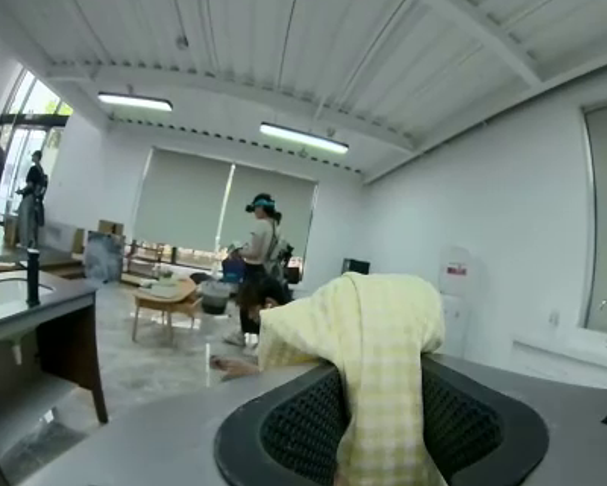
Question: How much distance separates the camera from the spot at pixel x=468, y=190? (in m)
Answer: Maybe 1.90m.

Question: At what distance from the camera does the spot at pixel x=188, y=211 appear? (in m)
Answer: It's 4.09m away.

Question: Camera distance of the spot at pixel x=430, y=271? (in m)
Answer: Maybe 2.32m.

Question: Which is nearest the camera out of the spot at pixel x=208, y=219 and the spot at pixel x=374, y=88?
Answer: The spot at pixel x=374, y=88 is closer.

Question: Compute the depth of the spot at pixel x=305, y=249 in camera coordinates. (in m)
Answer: It's 4.36m away.

